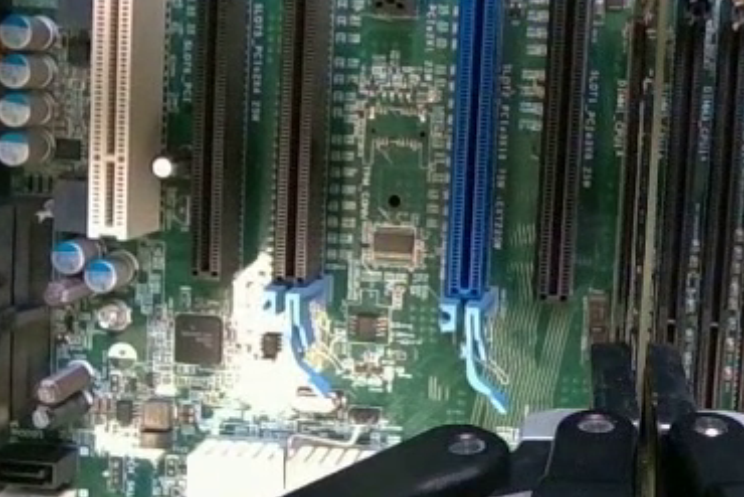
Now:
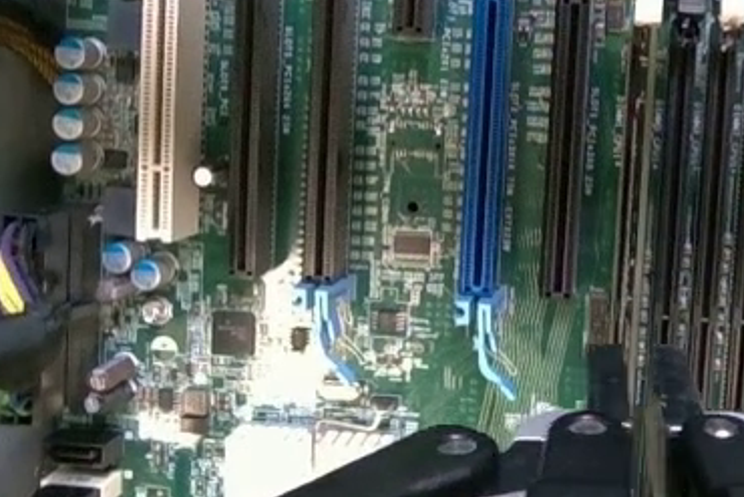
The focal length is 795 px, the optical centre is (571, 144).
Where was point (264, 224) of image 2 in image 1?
[231, 220]
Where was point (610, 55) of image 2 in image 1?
[610, 34]
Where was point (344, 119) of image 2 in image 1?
[319, 105]
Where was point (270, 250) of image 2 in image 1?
[238, 249]
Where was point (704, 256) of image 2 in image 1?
[714, 255]
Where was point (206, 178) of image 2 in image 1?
[165, 169]
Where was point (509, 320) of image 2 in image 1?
[500, 325]
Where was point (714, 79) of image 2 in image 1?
[725, 60]
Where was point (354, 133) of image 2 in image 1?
[331, 121]
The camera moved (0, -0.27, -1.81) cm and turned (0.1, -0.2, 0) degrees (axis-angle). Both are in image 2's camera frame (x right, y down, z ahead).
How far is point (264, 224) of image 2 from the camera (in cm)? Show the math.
Same point in image 1: (231, 220)
Lens distortion: small
Corrected for the turn = (231, 220) rotated by (-0.1, 0.2, 0) degrees = (234, 221)
Parallax in x = 234 - 264 = -30 px
Pixels from centre = 234 - 571 = -337 px
Depth = (focal length × move right - pixels from centre × move ahead) / parallax = (795 × 0 - (-337) × (-1.81)) / (-30) = (0 - 609.97) / (-30) = -609.97 / (-30) = 20.3 cm
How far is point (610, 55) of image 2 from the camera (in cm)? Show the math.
Same point in image 1: (610, 34)
Lens distortion: small
Corrected for the turn = (610, 34) rotated by (-0.1, 0.2, 0) degrees = (613, 35)
Parallax in y = 35 - 55 = -20 px
Pixels from centre = 35 - 144 = -109 px
Depth = (focal length × move down - pixels from centre × move ahead) / parallax = (795 × (-0.27) - (-109) × (-1.81)) / (-20) = (-214.65 - 197.29) / (-20) = -411.94 / (-20) = 20.6 cm
